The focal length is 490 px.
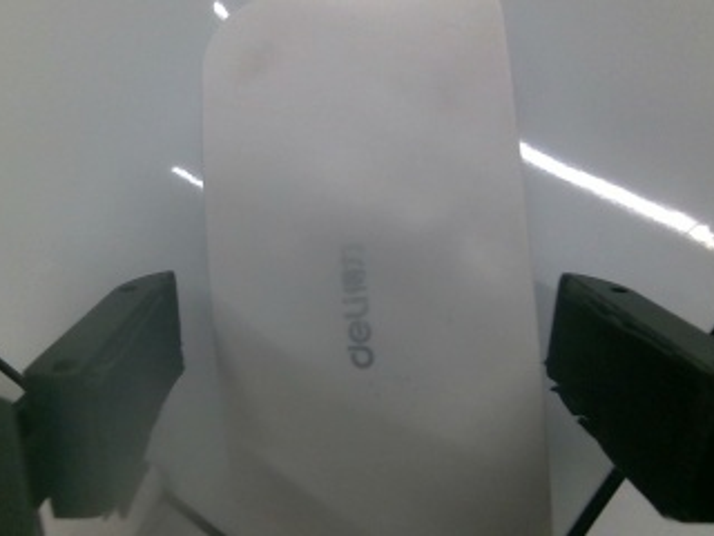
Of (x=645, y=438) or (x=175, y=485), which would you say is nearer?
(x=645, y=438)

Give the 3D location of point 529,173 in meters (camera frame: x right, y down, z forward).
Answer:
(0.033, -0.018, 0.097)

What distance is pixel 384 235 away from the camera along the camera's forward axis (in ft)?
0.299

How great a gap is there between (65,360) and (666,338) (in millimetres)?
83

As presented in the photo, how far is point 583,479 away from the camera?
0.356 ft

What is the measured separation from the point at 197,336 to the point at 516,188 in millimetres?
73

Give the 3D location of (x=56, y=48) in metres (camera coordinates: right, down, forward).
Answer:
(-0.085, -0.062, 0.130)

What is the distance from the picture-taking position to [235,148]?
9.5cm

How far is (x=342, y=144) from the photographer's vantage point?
0.308 ft

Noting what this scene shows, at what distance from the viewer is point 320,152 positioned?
9.4 cm

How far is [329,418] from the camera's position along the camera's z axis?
8.9 cm

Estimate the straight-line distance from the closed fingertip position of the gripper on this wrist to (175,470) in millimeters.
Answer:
67

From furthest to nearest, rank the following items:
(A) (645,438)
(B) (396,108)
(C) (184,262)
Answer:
(C) (184,262)
(B) (396,108)
(A) (645,438)

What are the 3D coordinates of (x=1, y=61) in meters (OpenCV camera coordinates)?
(-0.104, -0.060, 0.133)

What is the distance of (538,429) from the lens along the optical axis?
0.090 m

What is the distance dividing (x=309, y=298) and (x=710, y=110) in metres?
0.094

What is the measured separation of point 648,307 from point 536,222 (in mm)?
25

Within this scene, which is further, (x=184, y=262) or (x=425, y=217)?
(x=184, y=262)

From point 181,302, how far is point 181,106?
0.053m

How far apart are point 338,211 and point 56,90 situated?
0.319ft

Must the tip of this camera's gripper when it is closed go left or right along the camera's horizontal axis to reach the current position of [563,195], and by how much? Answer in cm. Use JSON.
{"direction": "right", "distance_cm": 4.2}

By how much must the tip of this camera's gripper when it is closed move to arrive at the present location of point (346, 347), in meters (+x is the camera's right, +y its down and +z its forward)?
(-0.002, 0.008, -0.023)

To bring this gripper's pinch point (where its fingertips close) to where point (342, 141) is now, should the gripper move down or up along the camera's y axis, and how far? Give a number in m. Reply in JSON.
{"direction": "up", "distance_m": 0.031}

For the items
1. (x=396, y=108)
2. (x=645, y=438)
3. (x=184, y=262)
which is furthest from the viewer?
(x=184, y=262)

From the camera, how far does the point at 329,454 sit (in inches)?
3.51

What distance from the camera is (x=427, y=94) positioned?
0.313ft

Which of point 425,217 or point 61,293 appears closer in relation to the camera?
point 425,217
